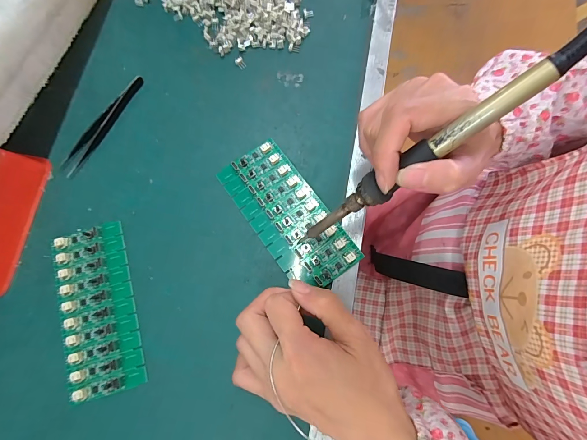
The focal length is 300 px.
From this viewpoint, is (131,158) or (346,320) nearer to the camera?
(346,320)

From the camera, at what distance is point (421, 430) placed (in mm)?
189

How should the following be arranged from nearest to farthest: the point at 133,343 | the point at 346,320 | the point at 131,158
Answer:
the point at 346,320 < the point at 133,343 < the point at 131,158

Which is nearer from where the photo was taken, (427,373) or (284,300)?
(284,300)

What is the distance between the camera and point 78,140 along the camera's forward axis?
0.929 feet

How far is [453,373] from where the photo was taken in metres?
0.33

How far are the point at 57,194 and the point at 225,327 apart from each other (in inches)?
7.84

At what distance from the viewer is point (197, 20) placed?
31.5 cm

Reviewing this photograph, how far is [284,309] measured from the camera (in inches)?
7.78

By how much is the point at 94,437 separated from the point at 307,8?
43.4 cm

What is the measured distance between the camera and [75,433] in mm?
235

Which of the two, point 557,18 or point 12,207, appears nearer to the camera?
point 12,207

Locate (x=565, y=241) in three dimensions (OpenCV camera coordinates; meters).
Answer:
(0.174, 0.014, 0.192)

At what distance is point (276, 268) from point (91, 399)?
0.583 feet

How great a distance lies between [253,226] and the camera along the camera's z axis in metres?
0.27

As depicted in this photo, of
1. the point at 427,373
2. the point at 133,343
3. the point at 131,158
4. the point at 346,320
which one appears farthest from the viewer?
the point at 427,373

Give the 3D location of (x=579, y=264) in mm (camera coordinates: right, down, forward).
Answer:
(172, 27, 181)

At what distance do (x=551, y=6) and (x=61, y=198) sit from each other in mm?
1810

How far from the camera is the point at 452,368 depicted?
1.059 ft

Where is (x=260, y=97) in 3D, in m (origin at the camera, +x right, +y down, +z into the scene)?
(-0.032, -0.121, 0.296)

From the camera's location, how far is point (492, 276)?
0.789ft

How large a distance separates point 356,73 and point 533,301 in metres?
0.24

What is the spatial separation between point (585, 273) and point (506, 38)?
1616mm
